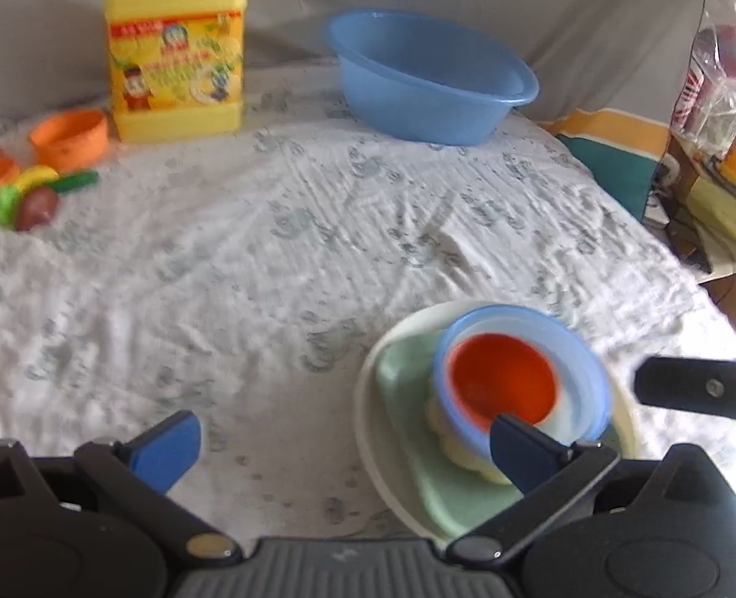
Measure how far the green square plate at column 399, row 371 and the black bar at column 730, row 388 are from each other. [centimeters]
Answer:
~19.7 cm
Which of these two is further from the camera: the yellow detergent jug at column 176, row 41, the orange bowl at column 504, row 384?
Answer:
the yellow detergent jug
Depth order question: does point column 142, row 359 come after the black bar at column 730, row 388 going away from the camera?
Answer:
yes
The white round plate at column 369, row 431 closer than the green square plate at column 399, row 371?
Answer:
yes
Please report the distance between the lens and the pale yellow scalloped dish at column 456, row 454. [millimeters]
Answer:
~237 mm
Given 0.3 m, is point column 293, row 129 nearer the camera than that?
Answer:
no
